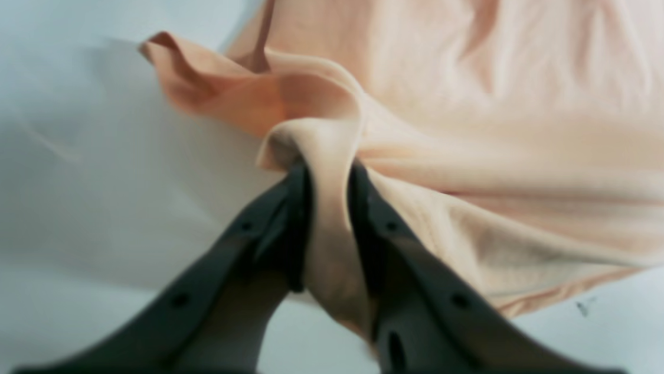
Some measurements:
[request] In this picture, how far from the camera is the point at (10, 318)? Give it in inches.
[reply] 7.9 in
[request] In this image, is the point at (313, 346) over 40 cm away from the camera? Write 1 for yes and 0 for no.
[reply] 0
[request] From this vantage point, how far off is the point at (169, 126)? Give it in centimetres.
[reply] 21.5 cm
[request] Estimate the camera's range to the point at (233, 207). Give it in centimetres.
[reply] 21.9 cm
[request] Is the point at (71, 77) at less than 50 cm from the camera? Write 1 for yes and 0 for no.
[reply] 1
